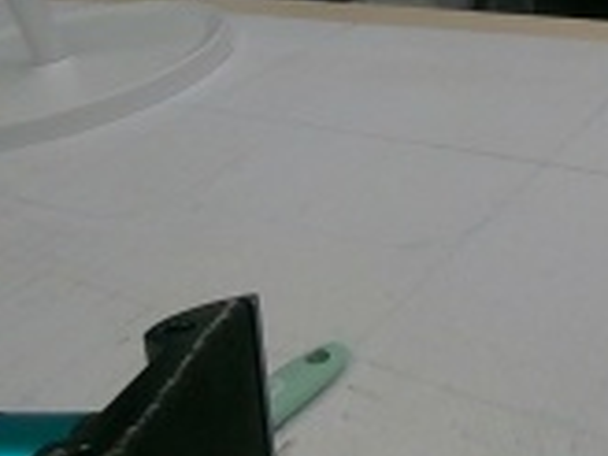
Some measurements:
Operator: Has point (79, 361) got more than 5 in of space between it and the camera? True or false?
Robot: True
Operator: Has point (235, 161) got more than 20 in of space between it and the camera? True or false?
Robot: False
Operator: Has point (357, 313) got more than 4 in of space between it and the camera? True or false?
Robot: True
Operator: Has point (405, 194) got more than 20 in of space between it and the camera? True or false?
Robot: False
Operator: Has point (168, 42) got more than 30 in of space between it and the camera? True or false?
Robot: False
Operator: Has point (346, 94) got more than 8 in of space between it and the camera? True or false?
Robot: True
